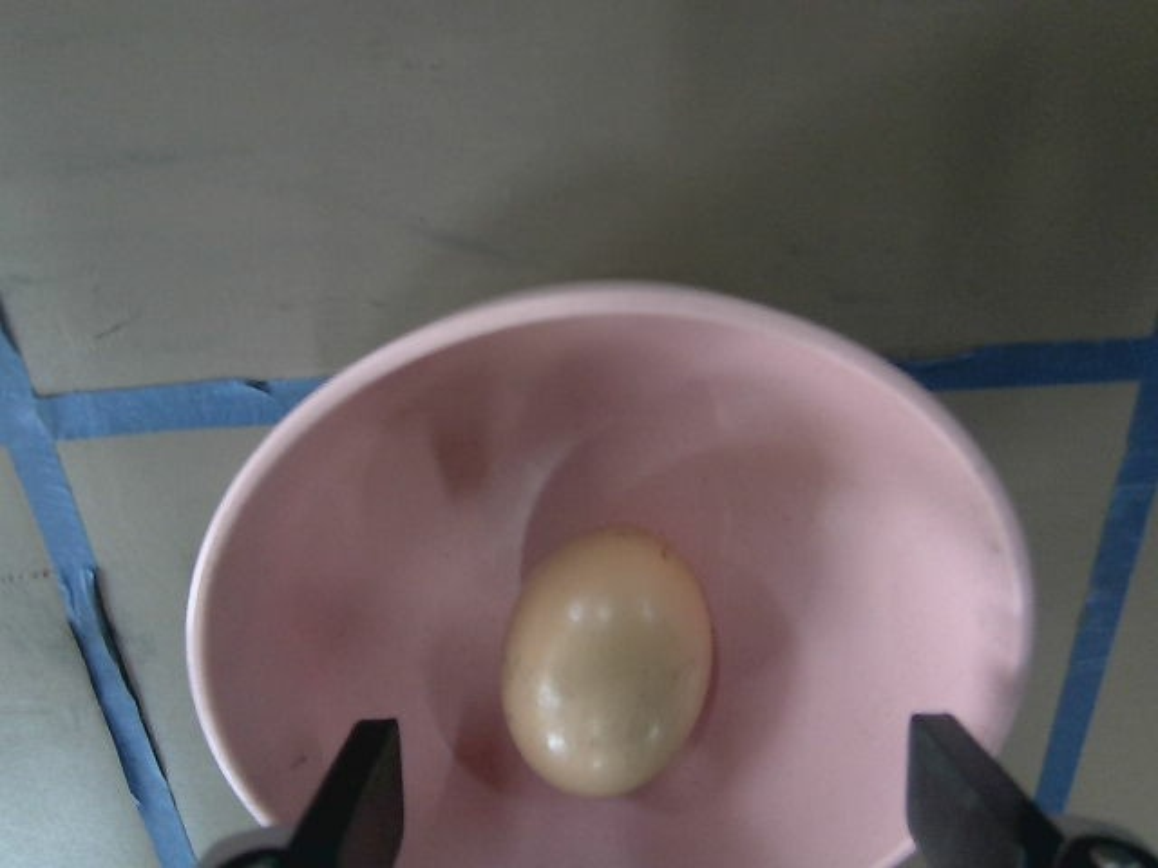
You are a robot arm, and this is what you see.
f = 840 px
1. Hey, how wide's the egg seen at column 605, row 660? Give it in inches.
Approximately 1.7in.
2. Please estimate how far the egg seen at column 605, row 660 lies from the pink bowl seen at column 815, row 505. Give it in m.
Approximately 0.052m.
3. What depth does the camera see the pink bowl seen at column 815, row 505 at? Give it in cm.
Approximately 17.0cm.
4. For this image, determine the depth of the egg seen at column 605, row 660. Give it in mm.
Approximately 161mm.
